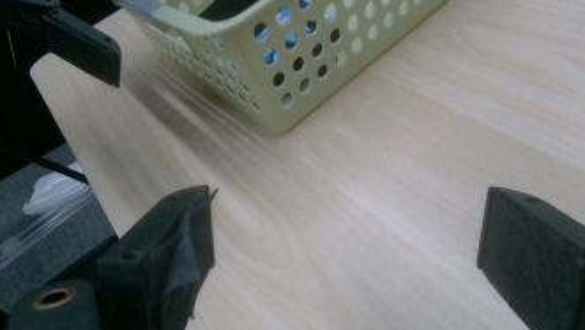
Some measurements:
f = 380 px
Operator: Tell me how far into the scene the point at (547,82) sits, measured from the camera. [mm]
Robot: Depth: 206 mm.
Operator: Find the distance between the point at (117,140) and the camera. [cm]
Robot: I'd estimate 29.5 cm.
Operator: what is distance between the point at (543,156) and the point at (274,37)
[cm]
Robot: My estimate is 14.4 cm.
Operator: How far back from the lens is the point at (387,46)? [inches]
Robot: Roughly 10.2 in.
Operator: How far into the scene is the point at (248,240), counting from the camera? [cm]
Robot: The point at (248,240) sits about 20.1 cm away.
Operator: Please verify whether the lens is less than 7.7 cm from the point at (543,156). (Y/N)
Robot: N
